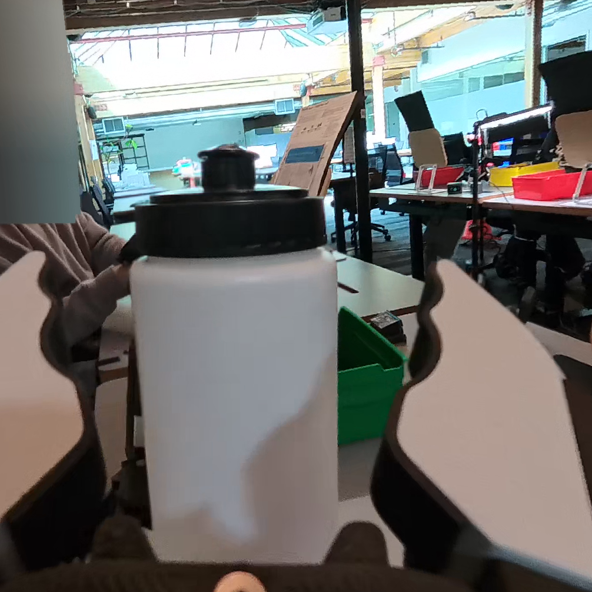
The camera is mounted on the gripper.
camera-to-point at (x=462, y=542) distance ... 6.8 cm.
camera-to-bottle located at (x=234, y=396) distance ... 14.0 cm.
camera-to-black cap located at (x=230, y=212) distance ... 13.6 cm.
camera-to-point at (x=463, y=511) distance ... 6.8 cm.
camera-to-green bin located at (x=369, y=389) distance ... 55.9 cm.
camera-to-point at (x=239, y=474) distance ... 14.5 cm.
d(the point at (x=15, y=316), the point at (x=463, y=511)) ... 8.7 cm.
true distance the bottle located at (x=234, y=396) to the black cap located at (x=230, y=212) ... 5.4 cm.
